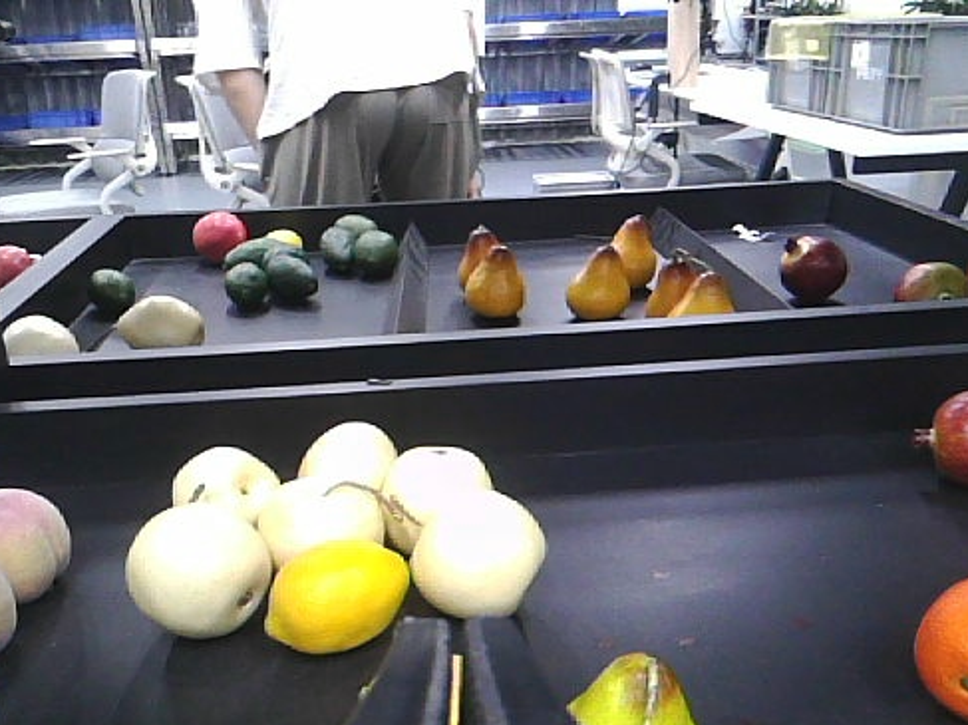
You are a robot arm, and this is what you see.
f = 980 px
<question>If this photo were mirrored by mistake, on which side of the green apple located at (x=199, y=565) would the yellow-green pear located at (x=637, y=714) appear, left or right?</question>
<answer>left</answer>
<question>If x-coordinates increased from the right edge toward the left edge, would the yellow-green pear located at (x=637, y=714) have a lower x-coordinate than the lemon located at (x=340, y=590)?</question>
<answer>yes</answer>
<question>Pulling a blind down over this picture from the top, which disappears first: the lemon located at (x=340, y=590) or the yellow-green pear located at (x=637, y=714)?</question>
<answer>the lemon</answer>
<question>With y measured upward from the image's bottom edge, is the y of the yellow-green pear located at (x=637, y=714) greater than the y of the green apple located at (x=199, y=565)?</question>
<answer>no</answer>
